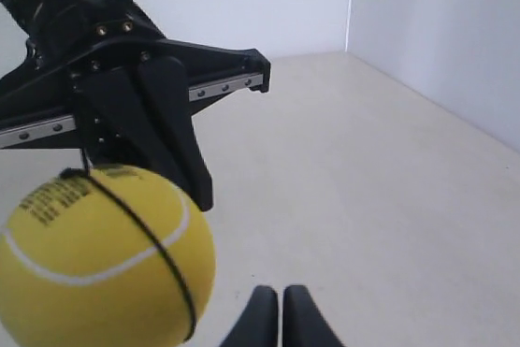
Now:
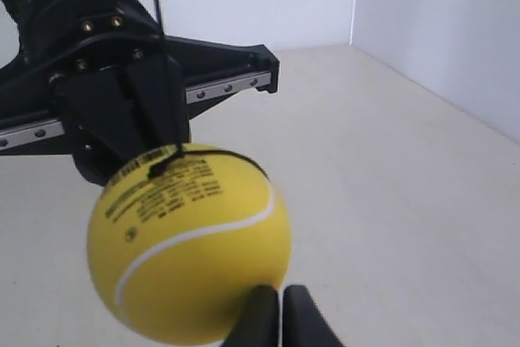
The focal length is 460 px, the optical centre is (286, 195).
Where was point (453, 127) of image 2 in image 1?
[446, 131]
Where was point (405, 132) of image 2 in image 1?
[399, 136]
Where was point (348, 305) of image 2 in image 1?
[343, 306]
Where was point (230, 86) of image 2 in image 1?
[227, 86]
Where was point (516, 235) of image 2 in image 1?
[509, 237]
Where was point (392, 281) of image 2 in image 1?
[386, 282]
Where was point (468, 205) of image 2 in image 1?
[461, 207]
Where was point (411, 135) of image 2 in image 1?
[406, 139]
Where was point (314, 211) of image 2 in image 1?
[309, 214]
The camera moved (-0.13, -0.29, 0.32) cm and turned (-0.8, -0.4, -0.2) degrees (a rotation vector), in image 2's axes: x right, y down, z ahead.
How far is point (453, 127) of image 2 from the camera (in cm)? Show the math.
Match in image 1: (446, 131)
Lens distortion: small
With the camera's turn undone = (446, 131) rotated by (0.8, 0.4, 0.2) degrees = (450, 125)
Disparity in x = 450 − 453 = -3 px, too small to triangulate
Depth by eye ≈ 60.9 cm
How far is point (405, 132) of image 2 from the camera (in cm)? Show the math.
Match in image 1: (399, 136)
Lens distortion: small
With the camera's turn undone = (399, 136) rotated by (0.8, 0.4, 0.2) degrees = (403, 130)
Disparity in x = 403 − 405 = -2 px, too small to triangulate
Depth by eye ≈ 59.4 cm
